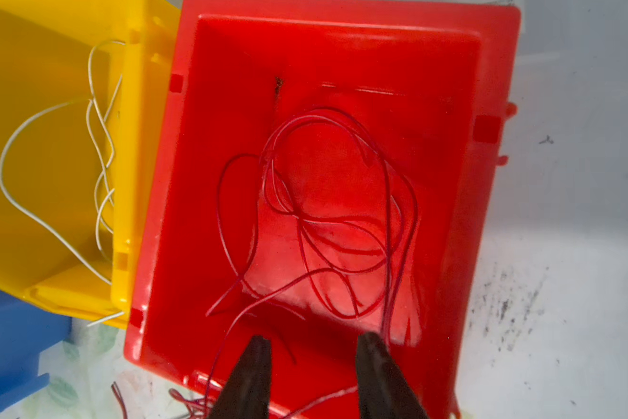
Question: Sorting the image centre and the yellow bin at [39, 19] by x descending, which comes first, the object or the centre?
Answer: The centre.

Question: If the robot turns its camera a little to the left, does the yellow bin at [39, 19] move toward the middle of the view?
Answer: Yes.

